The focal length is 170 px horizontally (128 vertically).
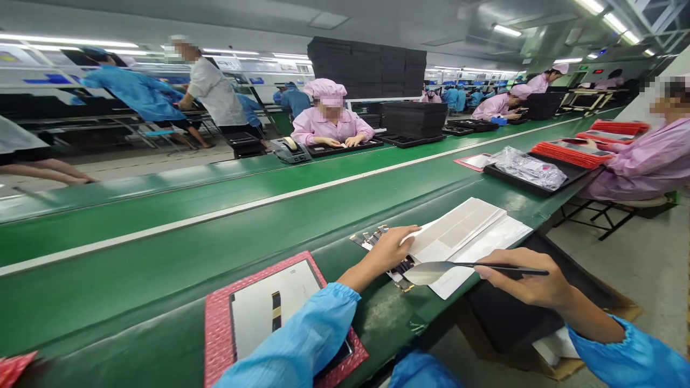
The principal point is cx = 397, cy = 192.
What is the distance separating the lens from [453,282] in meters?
0.366

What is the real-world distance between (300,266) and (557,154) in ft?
3.991

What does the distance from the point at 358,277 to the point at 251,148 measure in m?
1.943

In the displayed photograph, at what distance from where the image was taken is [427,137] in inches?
46.59

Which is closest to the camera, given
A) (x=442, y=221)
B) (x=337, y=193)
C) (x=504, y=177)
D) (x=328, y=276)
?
(x=328, y=276)

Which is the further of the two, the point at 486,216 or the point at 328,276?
the point at 486,216

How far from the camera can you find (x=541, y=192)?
0.648 m

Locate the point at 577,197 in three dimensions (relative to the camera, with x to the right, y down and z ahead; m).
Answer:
(1.430, 0.055, 1.339)

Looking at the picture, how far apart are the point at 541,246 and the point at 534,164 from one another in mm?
466

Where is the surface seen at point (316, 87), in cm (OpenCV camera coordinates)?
(-43.3, -74.2, 88.9)

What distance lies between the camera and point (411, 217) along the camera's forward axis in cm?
54.6

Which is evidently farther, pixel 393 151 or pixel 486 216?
pixel 393 151

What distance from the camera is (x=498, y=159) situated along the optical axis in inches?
31.73

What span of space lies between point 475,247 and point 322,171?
969 mm

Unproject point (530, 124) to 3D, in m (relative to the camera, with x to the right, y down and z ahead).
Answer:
(1.382, -0.949, 1.756)

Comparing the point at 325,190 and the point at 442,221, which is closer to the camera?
the point at 442,221

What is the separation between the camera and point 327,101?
961mm

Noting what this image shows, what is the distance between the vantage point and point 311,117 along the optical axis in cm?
105.7

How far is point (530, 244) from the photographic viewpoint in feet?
2.055

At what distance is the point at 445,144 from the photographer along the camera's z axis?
1331mm

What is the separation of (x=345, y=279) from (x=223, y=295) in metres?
0.278

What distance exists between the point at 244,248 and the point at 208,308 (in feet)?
0.522

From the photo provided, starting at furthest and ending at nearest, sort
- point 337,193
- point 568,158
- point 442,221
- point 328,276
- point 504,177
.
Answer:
point 568,158 → point 504,177 → point 337,193 → point 442,221 → point 328,276
